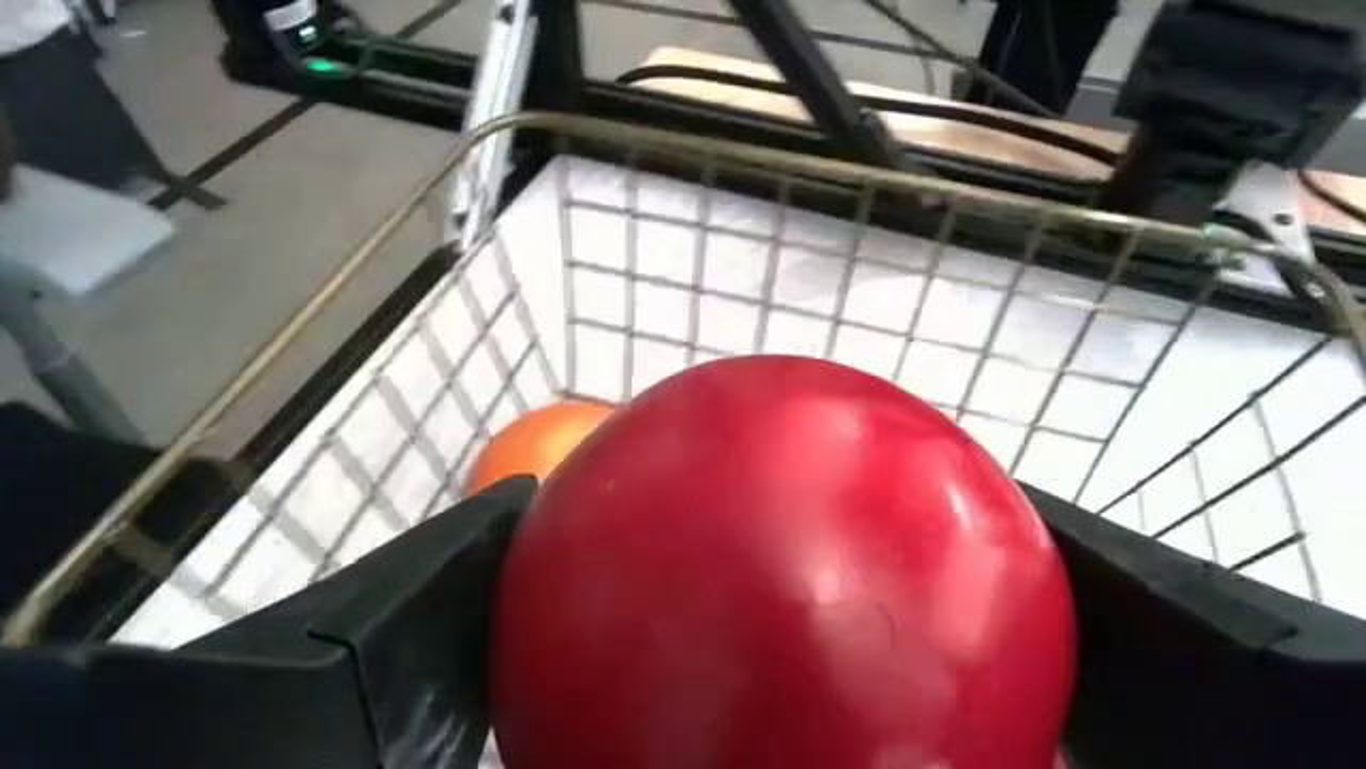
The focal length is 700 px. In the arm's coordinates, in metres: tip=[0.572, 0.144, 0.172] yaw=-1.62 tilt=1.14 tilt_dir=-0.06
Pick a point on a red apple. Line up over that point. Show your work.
Red apple: at (788, 560)
Where the gripper would land: (758, 509)
Error right in the picture ≈ -0.003 m
Error up in the picture ≈ -0.029 m
Picture right, in the arm's axes = (cos(yaw), sin(yaw)) = (cos(-1.62), sin(-1.62)) = (-0.049, -0.999)
Picture up, in the arm's axes = (-sin(yaw), cos(yaw)) = (0.999, -0.049)
Move = error right × picture right + error up × picture up = -0.003 × (-0.049, -0.999) + (-0.029) × (0.999, -0.049) = (-0.029, 0.004) m
New position = tip + move = (0.572, 0.144) + (-0.029, 0.004) = (0.543, 0.148) m
Length of the move = √((-0.029)² + 0.004²) = 0.029 m
Lined up before moving (within 0.02 m)? 0.029 ≥ 0.02, so no
